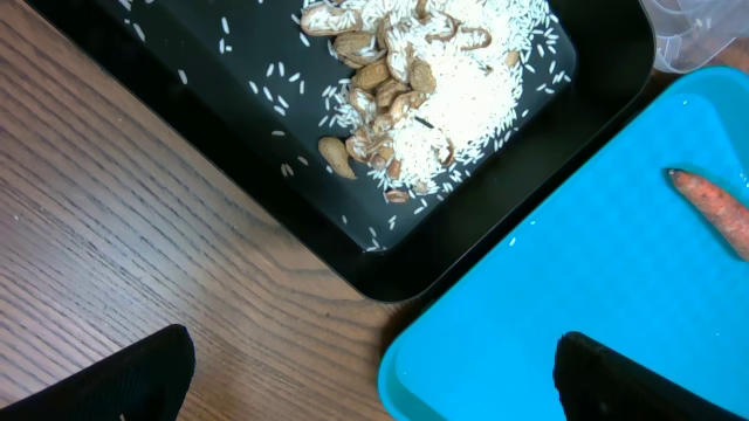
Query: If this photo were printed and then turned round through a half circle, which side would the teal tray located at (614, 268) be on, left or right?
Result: left
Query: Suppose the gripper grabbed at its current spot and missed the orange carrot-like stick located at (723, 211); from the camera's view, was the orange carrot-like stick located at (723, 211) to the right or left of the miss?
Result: right
